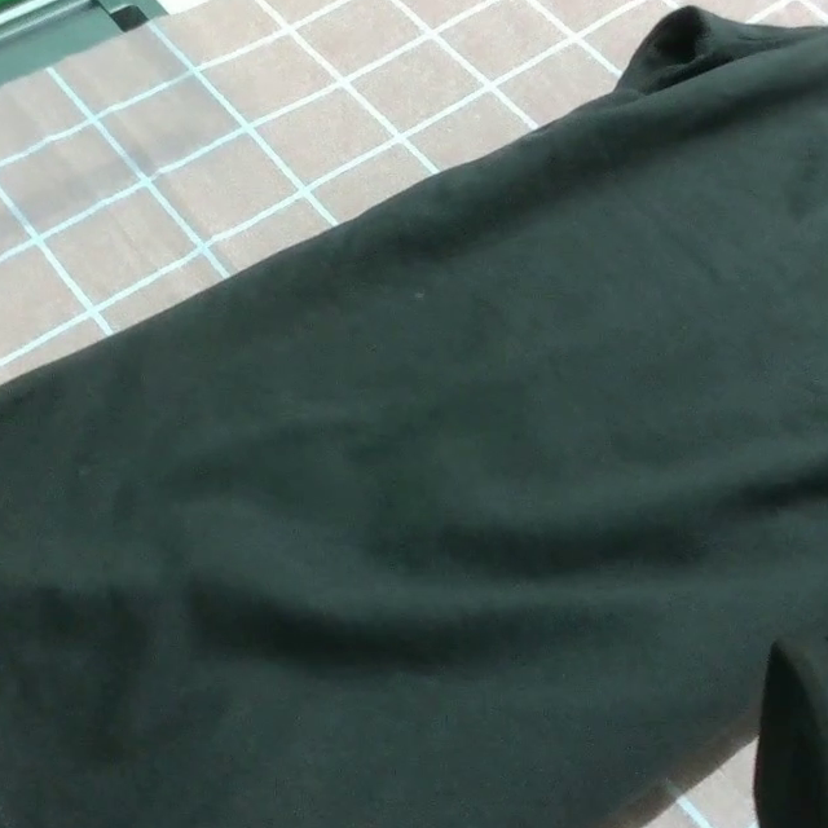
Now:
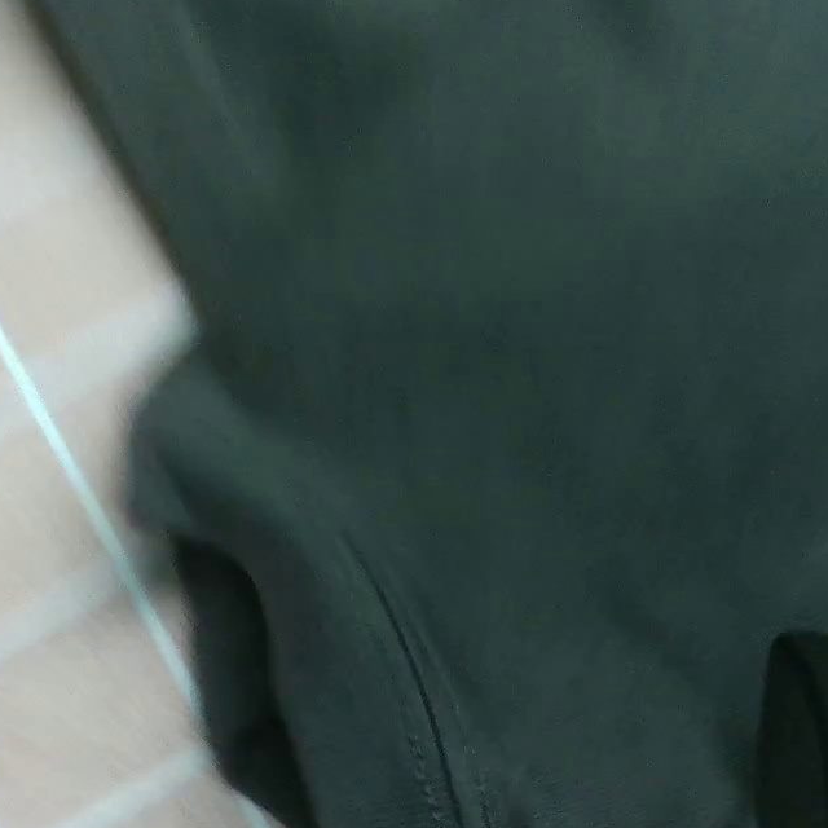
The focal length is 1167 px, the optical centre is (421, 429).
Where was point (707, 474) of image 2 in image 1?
[488, 719]
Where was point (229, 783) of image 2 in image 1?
out of view
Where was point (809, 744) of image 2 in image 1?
on the gripper
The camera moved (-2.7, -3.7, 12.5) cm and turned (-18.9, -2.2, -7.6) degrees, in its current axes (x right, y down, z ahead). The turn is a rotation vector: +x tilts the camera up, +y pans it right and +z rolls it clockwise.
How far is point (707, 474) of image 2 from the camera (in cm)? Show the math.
Match in image 1: (488, 719)
Lens distortion: small
With the camera's turn undone = (488, 719) rotated by (18.9, 2.2, 7.6) degrees = (518, 338)
Disparity in x = 518 - 707 = -189 px
Pixels from centre = 518 - 421 = 97 px
Depth = (focal length * move right - pixels from centre * move ahead) / disparity = (1167 * (-2.7) - 97 * 12.5) / (-189) = (-3150.9 - 1212.5) / (-189) = -4363.4 / (-189) = 23.1 cm
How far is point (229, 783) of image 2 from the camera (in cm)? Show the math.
Match in image 1: out of view, so can't triangulate
Estimated depth: about 22.9 cm
